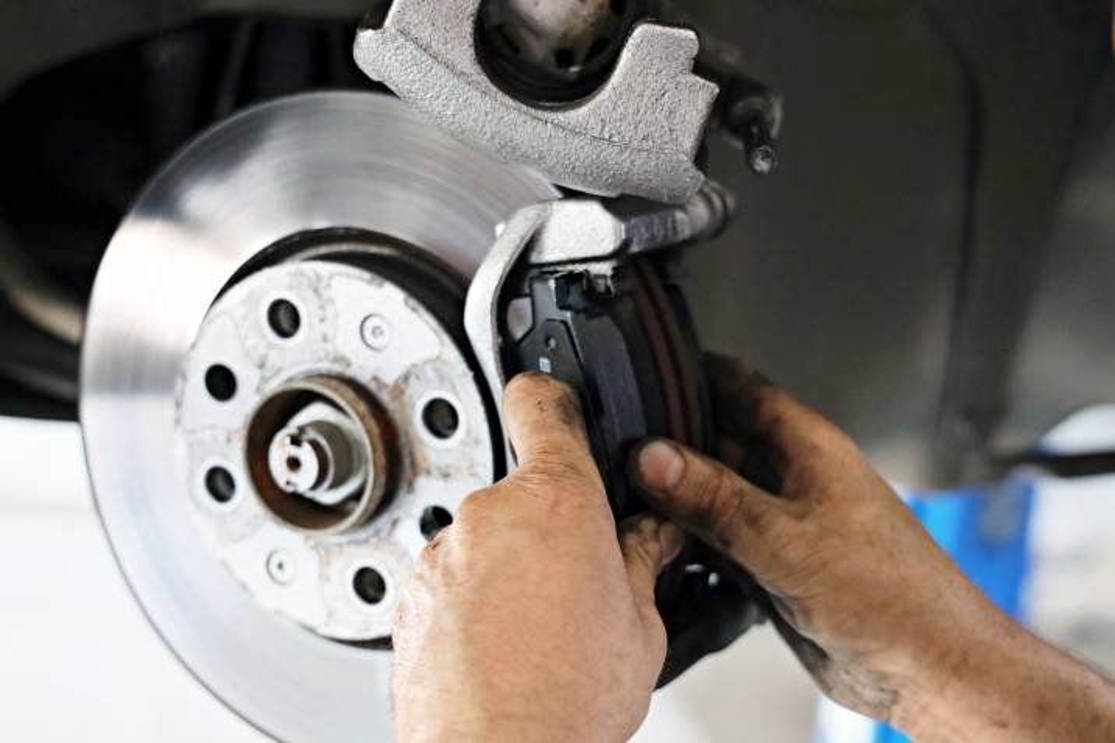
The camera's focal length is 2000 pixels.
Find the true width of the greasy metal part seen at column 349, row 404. approximately 15.0 centimeters
